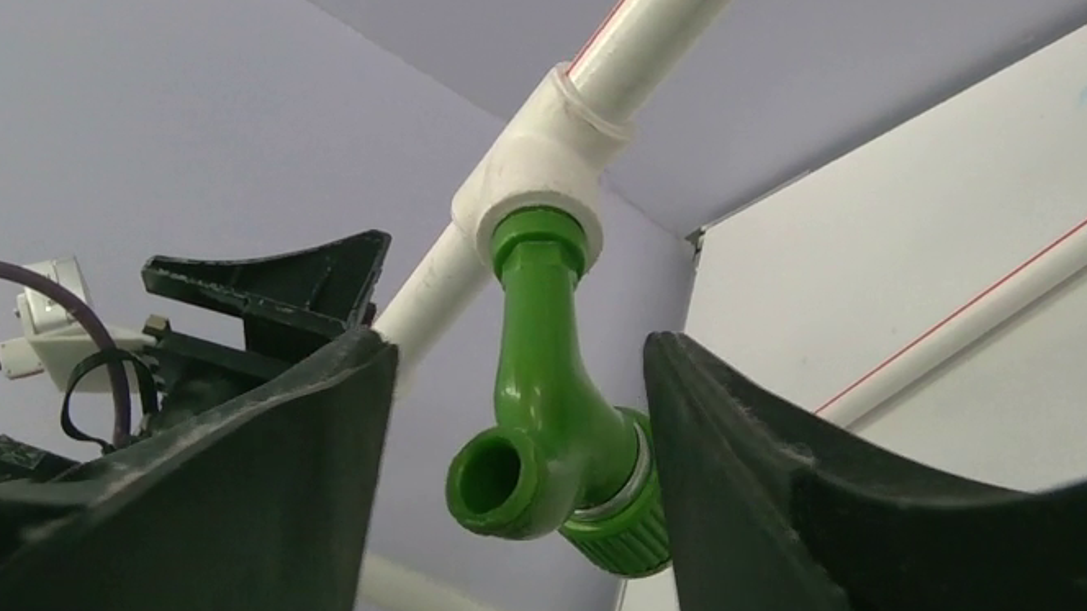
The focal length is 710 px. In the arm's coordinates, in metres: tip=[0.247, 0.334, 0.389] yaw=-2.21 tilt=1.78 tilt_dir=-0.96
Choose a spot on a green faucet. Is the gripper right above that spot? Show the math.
Green faucet: at (552, 474)
Spot straight below the gripper: below the image
Gap right in the image ≈ -0.007 m
Gap up in the image ≈ -0.022 m (measured parallel to the ground, though from here the point appears above the landing spot)
Image right, in the arm's axes = (cos(yaw), sin(yaw)) = (cos(-2.21), sin(-2.21)) = (-0.597, -0.803)
Image up, in the arm's axes = (-sin(yaw), cos(yaw)) = (0.803, -0.597)
Move = gap right * image right + gap up * image up = -0.007 * (-0.597, -0.803) + (-0.022) * (0.803, -0.597) = (-0.013, 0.019) m
Goal = tip + move = (0.247, 0.334) + (-0.013, 0.019) = (0.234, 0.353) m
Distance to move = sqrt((-0.013)^2 + 0.019^2) = 0.023 m
Lined up (within 0.02 m)? 0.023 >= 0.02, so no
